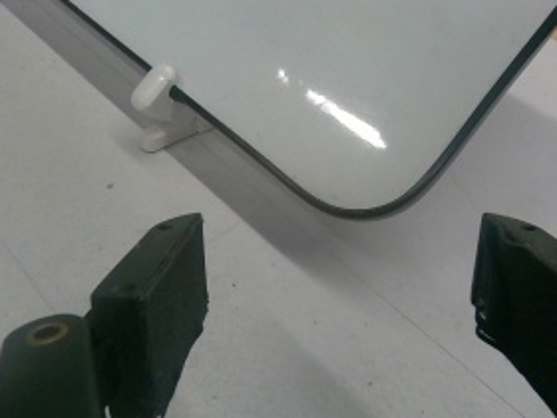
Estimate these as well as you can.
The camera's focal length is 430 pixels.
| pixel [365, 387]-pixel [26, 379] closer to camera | pixel [26, 379] |
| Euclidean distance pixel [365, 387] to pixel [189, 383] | 5.8 centimetres |
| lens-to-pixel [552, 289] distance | 7.2 centimetres |
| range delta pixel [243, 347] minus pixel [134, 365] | 8.1 centimetres |
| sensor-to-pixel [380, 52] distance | 15.6 centimetres |
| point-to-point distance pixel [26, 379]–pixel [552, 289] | 8.2 centimetres |
